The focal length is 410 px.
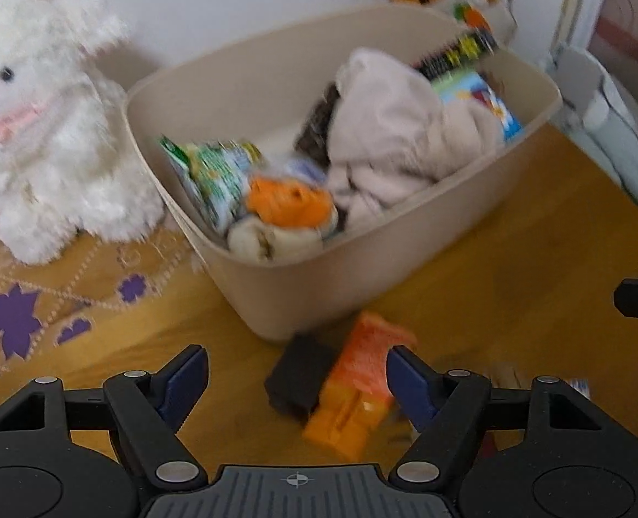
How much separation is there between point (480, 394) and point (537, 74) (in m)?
0.295

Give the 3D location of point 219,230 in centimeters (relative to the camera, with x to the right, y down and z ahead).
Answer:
(-6.5, -1.8, 26.0)

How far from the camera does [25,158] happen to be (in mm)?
233

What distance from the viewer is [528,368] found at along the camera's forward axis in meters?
0.261

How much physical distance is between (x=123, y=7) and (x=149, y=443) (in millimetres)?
367

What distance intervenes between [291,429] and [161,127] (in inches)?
9.38

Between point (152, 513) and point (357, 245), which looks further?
point (357, 245)

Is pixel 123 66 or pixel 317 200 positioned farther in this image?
pixel 123 66

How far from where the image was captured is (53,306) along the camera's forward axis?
28.7 centimetres

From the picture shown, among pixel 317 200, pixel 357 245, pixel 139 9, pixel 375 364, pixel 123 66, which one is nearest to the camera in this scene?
pixel 357 245

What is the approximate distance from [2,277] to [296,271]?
314mm

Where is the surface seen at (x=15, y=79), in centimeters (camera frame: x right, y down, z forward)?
(-20.2, -12.2, 19.8)

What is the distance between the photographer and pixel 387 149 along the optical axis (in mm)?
221

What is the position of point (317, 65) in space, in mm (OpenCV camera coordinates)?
(0, -177, 345)

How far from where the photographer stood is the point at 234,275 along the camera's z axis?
0.189m

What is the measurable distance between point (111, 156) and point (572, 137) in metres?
0.567

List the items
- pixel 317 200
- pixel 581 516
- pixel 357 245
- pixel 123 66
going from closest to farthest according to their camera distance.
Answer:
1. pixel 581 516
2. pixel 357 245
3. pixel 317 200
4. pixel 123 66

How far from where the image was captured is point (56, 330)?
27.5 cm

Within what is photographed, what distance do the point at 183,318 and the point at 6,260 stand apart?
20.9 centimetres

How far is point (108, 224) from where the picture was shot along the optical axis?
280 mm

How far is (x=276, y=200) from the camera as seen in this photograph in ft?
0.794

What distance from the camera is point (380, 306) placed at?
0.291 metres
